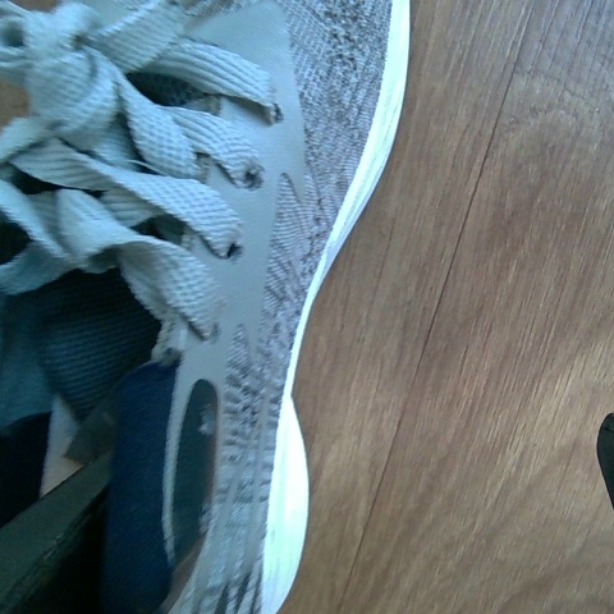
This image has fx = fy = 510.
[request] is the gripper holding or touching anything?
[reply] it looks like it's at the shoe's collar, but i can't tell if it's gripping it
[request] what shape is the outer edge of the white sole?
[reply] it's a long wavy curve that dips inward and then bulges out again.
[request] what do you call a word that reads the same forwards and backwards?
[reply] it's called a palindrome, like "level".
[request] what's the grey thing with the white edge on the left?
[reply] a sneaker
[request] From the hand camera, give the sneaker near [270, 256]'s vertical offset from the gripper centerline. Reply in plain English.
[reply] 3.3 cm up relative to the gripper axis.
